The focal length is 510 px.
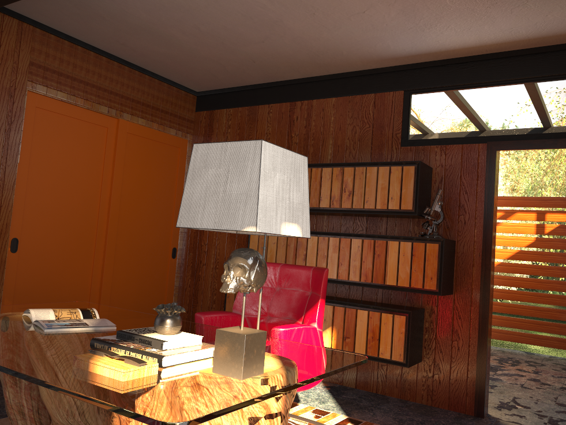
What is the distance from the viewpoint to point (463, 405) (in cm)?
359

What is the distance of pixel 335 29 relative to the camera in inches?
138

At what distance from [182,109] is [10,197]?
1.94 meters

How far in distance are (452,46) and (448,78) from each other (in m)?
0.29

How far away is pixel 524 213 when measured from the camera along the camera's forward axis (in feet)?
21.2

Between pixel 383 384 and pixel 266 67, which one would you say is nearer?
pixel 383 384

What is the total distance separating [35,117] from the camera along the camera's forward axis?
3.87 meters

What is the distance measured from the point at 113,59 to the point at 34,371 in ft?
11.2

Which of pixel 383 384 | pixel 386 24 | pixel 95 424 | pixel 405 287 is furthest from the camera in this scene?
pixel 383 384

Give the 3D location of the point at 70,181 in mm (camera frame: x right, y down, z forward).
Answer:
(-1718, -249, 4130)

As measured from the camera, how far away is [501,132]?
3.66 meters

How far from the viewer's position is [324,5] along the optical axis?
318 centimetres

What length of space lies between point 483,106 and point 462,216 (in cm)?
82

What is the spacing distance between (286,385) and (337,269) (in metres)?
2.35

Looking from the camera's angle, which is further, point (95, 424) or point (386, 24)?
point (386, 24)

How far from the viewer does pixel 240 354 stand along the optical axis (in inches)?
63.2

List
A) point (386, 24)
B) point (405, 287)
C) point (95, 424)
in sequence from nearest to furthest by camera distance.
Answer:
1. point (95, 424)
2. point (386, 24)
3. point (405, 287)

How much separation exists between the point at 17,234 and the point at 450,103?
3373mm

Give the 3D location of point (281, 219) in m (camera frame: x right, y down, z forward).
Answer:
(0.00, 0.02, 1.58)

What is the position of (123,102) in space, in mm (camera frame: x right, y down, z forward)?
(-1398, -965, 4490)

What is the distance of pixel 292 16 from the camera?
337 centimetres

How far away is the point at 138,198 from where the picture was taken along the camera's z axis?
469 cm

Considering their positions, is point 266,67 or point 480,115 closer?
point 480,115
